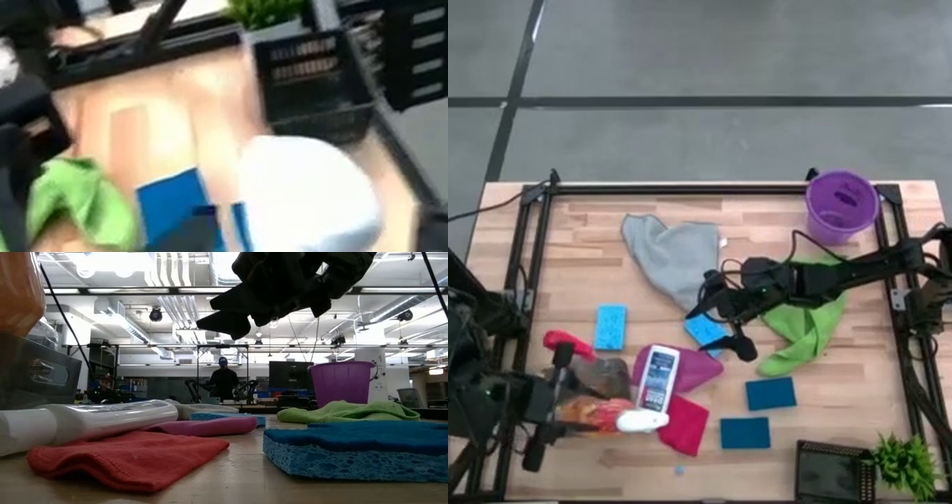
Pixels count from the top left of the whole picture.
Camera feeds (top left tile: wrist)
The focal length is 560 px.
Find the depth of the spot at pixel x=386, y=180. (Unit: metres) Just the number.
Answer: 0.503
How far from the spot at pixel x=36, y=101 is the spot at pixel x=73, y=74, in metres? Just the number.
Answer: 0.437
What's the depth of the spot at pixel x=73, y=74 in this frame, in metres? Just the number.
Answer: 0.747
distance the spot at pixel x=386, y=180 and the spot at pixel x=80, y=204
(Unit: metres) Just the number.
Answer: 0.288
